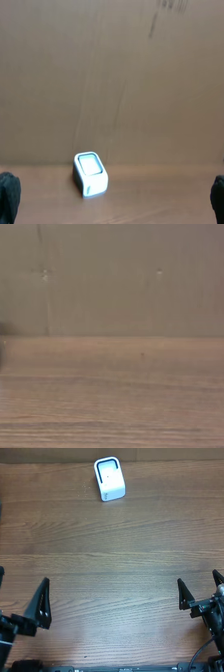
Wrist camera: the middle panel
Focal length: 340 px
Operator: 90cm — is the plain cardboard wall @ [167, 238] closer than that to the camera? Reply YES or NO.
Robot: YES
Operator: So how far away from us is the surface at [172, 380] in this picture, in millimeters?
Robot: around 493mm
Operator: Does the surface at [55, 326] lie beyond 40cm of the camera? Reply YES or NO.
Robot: YES
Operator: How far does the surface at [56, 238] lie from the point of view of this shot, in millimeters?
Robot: around 570mm
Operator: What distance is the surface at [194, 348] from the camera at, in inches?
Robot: around 23.2in
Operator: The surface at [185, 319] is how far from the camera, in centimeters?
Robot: around 61.7cm
